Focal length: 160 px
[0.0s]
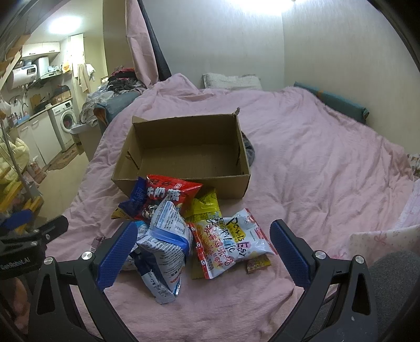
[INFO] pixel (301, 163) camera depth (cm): 41.9
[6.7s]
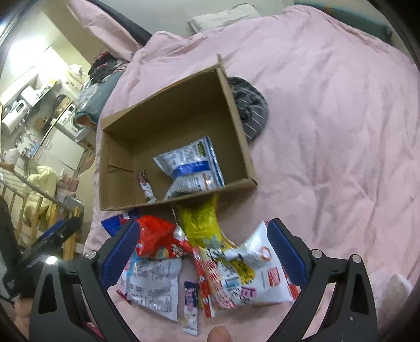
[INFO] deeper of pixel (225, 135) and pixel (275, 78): pixel (275, 78)
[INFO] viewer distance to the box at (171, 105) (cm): 28.1
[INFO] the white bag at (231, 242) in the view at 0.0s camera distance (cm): 22.0
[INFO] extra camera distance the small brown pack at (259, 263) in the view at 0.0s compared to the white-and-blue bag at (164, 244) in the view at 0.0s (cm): 2.9
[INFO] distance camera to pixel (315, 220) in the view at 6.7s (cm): 17.8
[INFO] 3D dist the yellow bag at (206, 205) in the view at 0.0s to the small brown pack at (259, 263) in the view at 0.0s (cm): 13.1
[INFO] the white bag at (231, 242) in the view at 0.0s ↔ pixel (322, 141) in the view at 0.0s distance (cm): 59.8
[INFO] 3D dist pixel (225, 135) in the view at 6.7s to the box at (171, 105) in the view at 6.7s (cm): 11.8
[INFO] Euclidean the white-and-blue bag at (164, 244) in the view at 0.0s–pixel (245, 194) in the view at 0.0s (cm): 23.7
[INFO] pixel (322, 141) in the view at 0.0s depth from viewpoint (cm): 53.0
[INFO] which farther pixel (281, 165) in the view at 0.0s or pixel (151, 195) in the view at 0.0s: pixel (281, 165) in the view at 0.0s
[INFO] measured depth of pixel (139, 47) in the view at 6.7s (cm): 80.2
